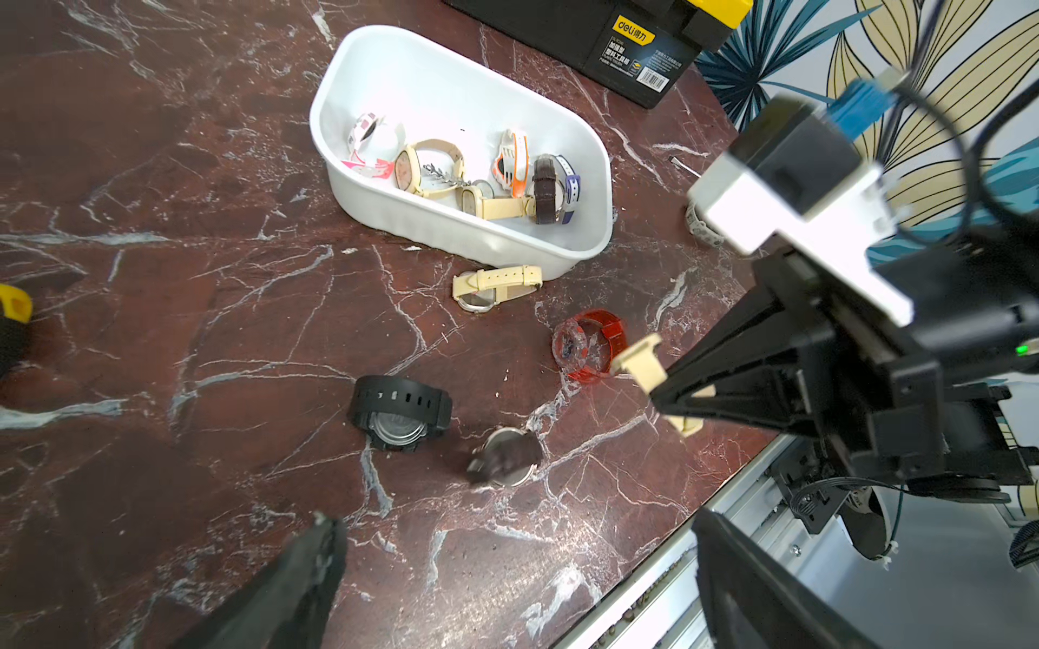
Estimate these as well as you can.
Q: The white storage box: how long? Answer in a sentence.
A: That's around 0.246 metres.
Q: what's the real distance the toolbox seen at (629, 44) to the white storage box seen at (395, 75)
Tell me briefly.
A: 0.319 metres
